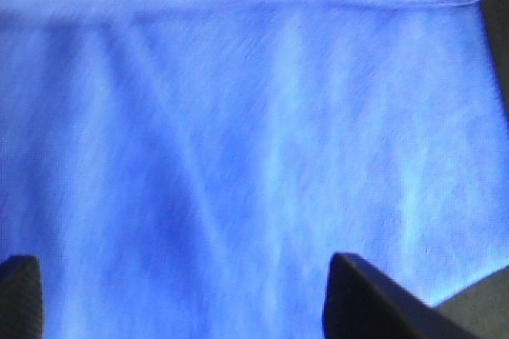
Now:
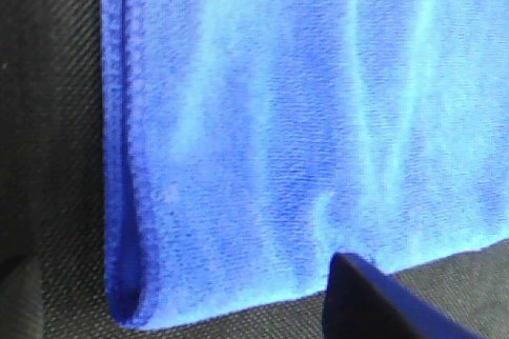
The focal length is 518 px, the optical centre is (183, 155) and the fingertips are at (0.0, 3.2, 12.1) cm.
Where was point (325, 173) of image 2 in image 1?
[205, 332]
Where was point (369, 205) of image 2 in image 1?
out of view
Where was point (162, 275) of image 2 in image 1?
out of view
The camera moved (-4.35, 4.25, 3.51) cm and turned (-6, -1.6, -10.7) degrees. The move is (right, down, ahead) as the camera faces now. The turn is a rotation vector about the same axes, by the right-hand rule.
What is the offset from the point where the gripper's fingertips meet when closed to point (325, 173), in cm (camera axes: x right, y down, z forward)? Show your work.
Match in image 1: (205, 332)
Lens distortion: small
Corrected for the turn = (205, 332) rotated by (6, 1.6, 10.7) degrees = (191, 276)
Parallax in x = 191 - 325 = -134 px
Pixels from centre = 191 - 183 = 8 px
Depth = (focal length · move right - pixels from centre · move ahead) / parallax = (518 · (-4.35) - 8 · 3.51) / (-134) = (-2253.3 - 28.08) / (-134) = -2281.38 / (-134) = 17.0 cm
Right of the camera = (x - centre x) · depth / focal length = (325 - 183) · 17.0 / 518 = 4.7 cm
Down from the camera = (y - centre y) · depth / focal length = (173 - 155) · 17.0 / 518 = 0.6 cm
Offset = (right, down, depth) - fingertips = (4.7, 0.6, 17.0) - (0.0, 3.2, 12.1) = (4.7, -2.6, 4.9) cm
Between the fingers? no
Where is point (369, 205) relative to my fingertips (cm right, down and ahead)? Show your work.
Match in image 1: out of view, so can't triangulate
Estimated depth ≈ 18.8 cm
Right of the camera = (x - centre x) · depth / focal length = (369 - 183) · 18.8 / 518 = 6.8 cm
Down from the camera = (y - centre y) · depth / focal length = (205 - 155) · 18.8 / 518 = 1.8 cm
Offset = (right, down, depth) - fingertips = (6.8, 1.8, 18.8) - (0.0, 3.2, 12.1) = (6.8, -1.4, 6.7) cm
Between the fingers? no
